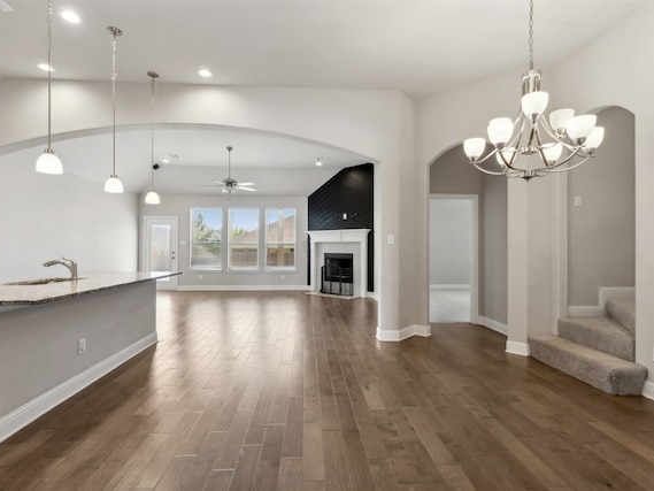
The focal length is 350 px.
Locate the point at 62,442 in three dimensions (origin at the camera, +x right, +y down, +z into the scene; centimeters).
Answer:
(-171, 127, 225)

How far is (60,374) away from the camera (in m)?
2.82

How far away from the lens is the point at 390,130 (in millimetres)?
4850

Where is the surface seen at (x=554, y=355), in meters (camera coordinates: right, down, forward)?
(2.36, 1.15, 3.69)

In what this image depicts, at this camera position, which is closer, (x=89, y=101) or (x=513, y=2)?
(x=513, y=2)

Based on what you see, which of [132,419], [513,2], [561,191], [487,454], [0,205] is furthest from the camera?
[0,205]

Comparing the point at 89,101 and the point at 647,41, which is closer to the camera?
the point at 647,41

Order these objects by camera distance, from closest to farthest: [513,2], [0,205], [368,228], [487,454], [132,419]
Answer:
1. [487,454]
2. [132,419]
3. [513,2]
4. [0,205]
5. [368,228]

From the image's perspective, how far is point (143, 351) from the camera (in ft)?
13.6

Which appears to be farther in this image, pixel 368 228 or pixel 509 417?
pixel 368 228

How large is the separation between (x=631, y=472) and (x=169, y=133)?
282 inches

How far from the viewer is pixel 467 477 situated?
195cm

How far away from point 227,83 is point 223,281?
653 cm

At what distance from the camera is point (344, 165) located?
8.71m

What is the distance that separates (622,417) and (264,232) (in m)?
8.65

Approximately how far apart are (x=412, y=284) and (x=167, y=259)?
7.67 meters

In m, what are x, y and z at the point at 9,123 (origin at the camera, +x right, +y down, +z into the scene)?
(-3.99, -1.53, 4.36)

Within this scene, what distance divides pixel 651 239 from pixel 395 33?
9.68 ft

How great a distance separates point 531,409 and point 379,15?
359cm

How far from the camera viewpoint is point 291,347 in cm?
436

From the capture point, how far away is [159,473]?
1.95m

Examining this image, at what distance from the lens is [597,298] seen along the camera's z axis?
4.15m

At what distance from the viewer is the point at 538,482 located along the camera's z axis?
1.91 m
